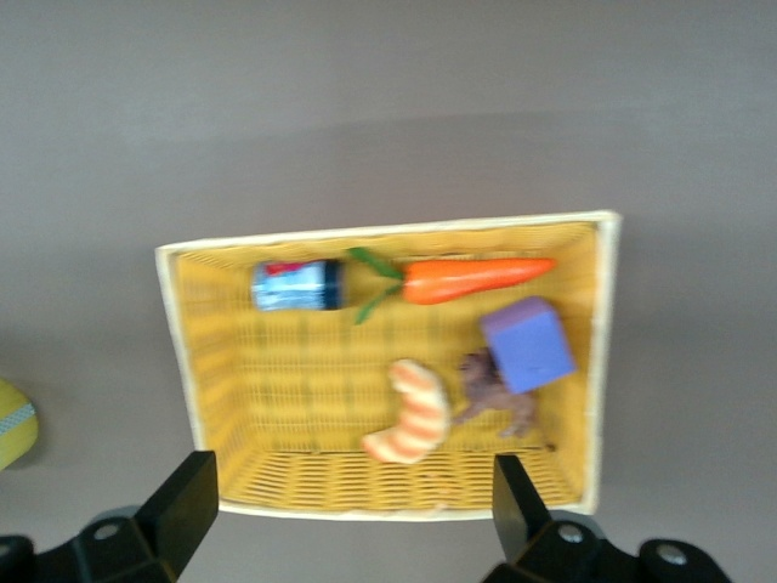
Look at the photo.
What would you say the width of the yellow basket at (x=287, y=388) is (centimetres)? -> ~39 cm
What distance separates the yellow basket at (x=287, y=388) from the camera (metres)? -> ~0.51 m
